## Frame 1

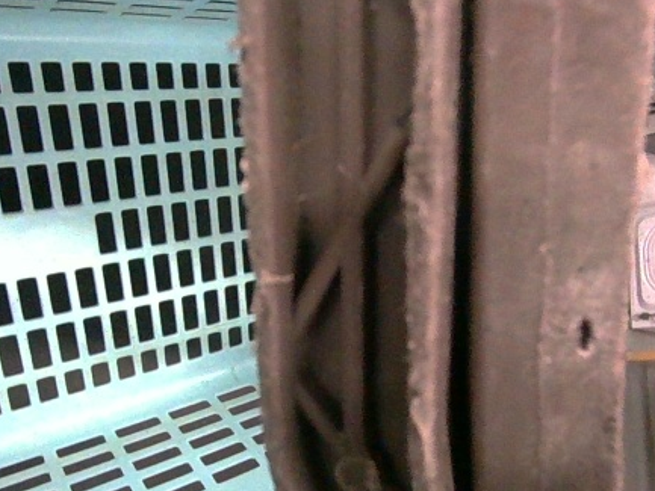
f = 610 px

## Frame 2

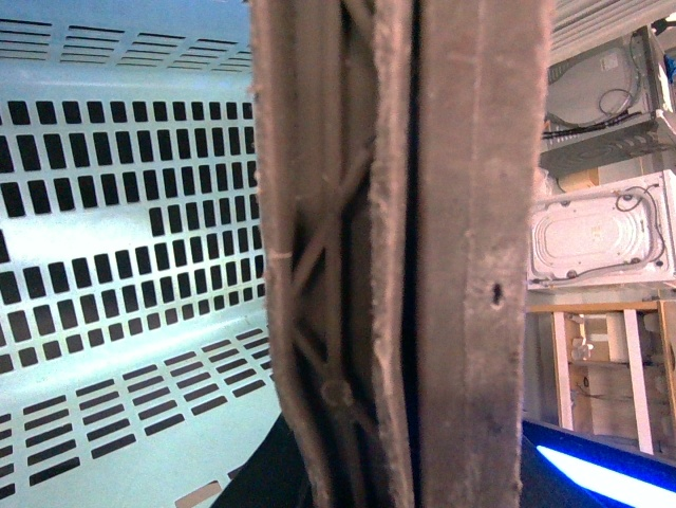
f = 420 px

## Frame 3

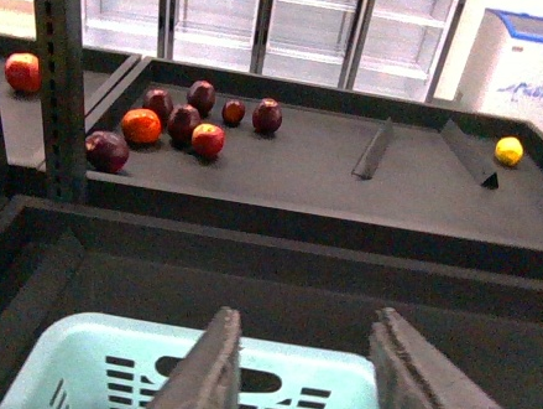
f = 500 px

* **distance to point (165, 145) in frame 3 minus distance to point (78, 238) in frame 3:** 385 mm.
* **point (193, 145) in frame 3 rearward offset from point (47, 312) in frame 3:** 468 mm.
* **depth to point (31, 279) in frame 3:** 644 mm.
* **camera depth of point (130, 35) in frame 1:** 292 mm.
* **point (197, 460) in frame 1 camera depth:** 297 mm.
